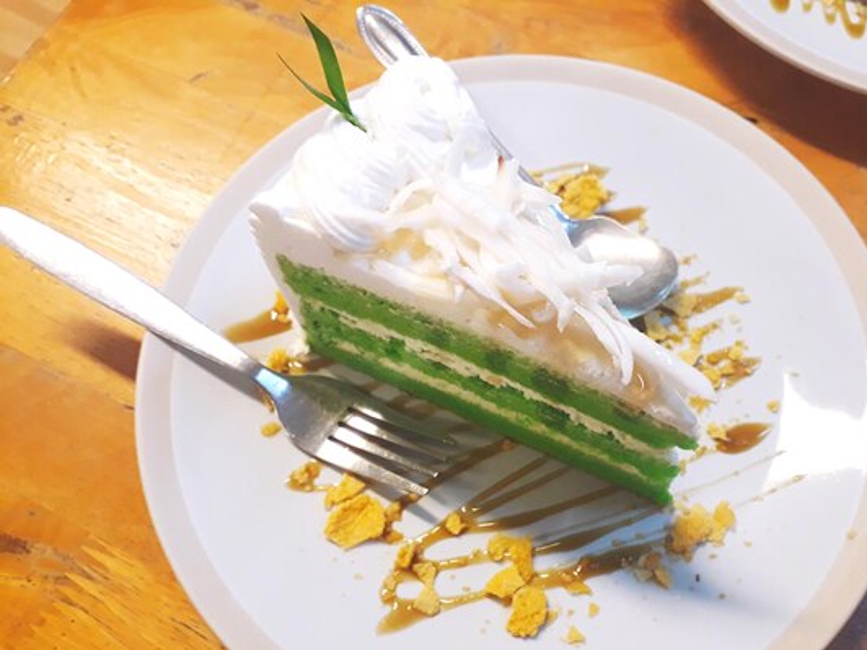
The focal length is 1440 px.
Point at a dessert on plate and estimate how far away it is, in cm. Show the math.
Location: (466, 282)
Opposite edges: (307, 142), (675, 471)
Size in the image = √((675 - 307)² + (471 - 142)²) = 494 px
Real size ≈ 11.8 cm
Depth = focal length · real size / size in the image = 1440 · 11.8 / 494 = 34.4 cm
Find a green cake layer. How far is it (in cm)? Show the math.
Location: (484, 383)
Opposite edges: (279, 263), (677, 468)
Size in the image = √((677 - 279)² + (468 - 263)²) = 448 px
Real size ≈ 11.4 cm
Depth = focal length · real size / size in the image = 1440 · 11.4 / 448 = 36.6 cm
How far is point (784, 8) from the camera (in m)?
0.41
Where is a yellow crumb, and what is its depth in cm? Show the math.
Location: (356, 522)
Opposite edges: (326, 535), (382, 509)
Size in the image = √((382 - 326)² + (535 - 509)²) = 62 px
Real size ≈ 1.5 cm
Depth = focal length · real size / size in the image = 1440 · 1.5 / 62 = 34.8 cm
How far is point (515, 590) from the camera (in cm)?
35.0
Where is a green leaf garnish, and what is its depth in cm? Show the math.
Location: (330, 75)
Opposite edges: (302, 13), (354, 126)
Size in the image = √((354 - 302)² + (126 - 13)²) = 124 px
Real size ≈ 2.9 cm
Depth = focal length · real size / size in the image = 1440 · 2.9 / 124 = 33.7 cm
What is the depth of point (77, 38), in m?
0.43
